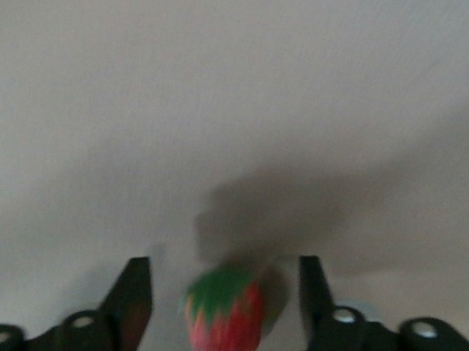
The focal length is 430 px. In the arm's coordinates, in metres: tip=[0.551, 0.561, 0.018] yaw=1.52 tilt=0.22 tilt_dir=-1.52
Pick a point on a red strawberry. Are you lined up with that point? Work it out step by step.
Red strawberry: at (223, 300)
Going straight down, the gripper lands at: (224, 274)
Offset right in the picture ~ 0.003 m
Offset up in the picture ~ -0.003 m
Picture right, in the arm's axes = (cos(yaw), sin(yaw)) = (cos(1.52), sin(1.52)) = (0.051, 0.999)
Picture up, in the arm's axes = (-sin(yaw), cos(yaw)) = (-0.999, 0.051)
Move = offset right * picture right + offset up * picture up = 0.003 * (0.051, 0.999) + (-0.003) * (-0.999, 0.051) = (0.003, 0.003) m
Target = tip + move = (0.551, 0.561) + (0.003, 0.003) = (0.554, 0.564) m
Length of the move = sqrt(0.003**2 + 0.003**2) = 0.004 m
Lined up (within 0.02 m)? 0.004 < 0.02, so yes
